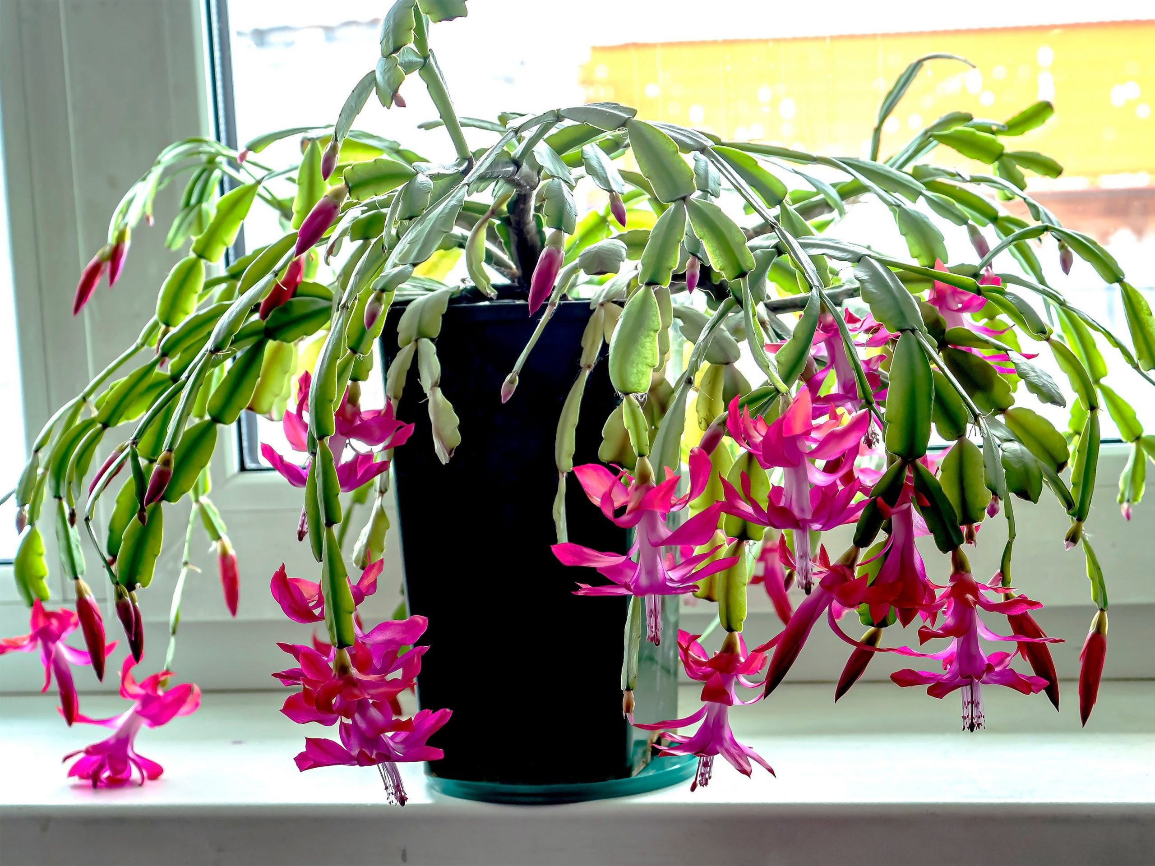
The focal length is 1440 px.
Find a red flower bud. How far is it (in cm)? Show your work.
Pixel: (1092, 665)
Edges: (1083, 724), (1101, 611)
Apparent size = √((1101 − 1083)² + (724 − 611)²) = 114 px
Actual size ≈ 3.9 cm
Distance = focal length × actual size / apparent size = 1440 × 3.9 / 114 = 49.3 cm
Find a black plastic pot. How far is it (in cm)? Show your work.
Pixel: (510, 567)
Edges: (476, 304), (549, 782)
Apparent size = √((549 − 476)² + (782 − 304)²) = 484 px
Actual size ≈ 17.9 cm
Distance = focal length × actual size / apparent size = 1440 × 17.9 / 484 = 53.3 cm
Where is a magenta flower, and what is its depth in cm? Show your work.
Pixel: (799, 471)
Edges: (799, 390), (809, 589)
Apparent size = √((809 − 799)² + (589 − 390)²) = 199 px
Actual size ≈ 5.9 cm
Distance = focal length × actual size / apparent size = 1440 × 5.9 / 199 = 42.7 cm
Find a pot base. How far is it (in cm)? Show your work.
Pixel: (570, 792)
Edges: (434, 790), (695, 771)
Apparent size = √((695 − 434)² + (790 − 771)²) = 262 px
Actual size ≈ 9.9 cm
Distance = focal length × actual size / apparent size = 1440 × 9.9 / 262 = 54.4 cm
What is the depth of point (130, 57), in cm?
72.4
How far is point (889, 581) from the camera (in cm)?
42.3
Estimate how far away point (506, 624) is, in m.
0.533
